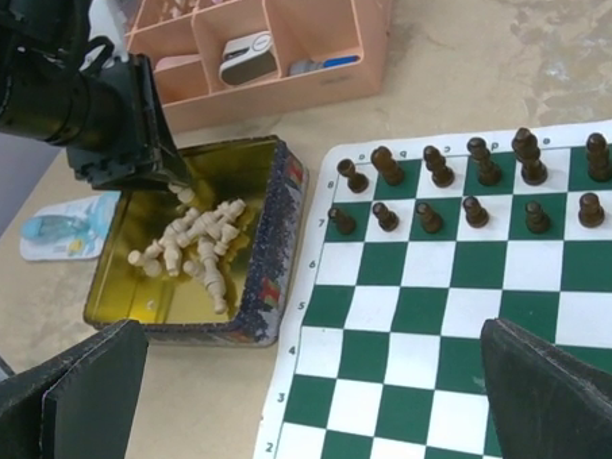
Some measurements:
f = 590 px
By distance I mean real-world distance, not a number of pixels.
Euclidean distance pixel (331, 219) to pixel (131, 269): 207 mm.
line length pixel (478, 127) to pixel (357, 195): 110 mm.
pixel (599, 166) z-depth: 386 mm.
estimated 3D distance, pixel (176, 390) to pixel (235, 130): 264 mm.
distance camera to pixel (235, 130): 602 mm.
